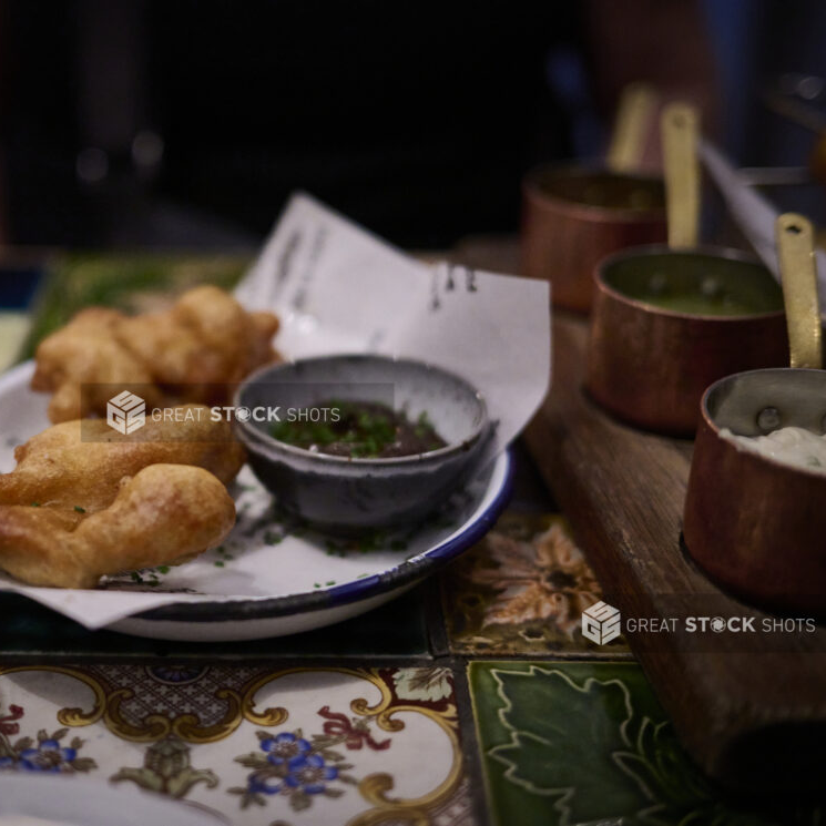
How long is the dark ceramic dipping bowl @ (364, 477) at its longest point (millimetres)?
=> Roughly 92 mm.
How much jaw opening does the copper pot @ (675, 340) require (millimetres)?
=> Roughly 83 mm.
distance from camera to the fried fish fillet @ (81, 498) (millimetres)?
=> Roughly 551 mm.
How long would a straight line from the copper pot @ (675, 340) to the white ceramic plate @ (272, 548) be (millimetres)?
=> Roughly 174 mm.
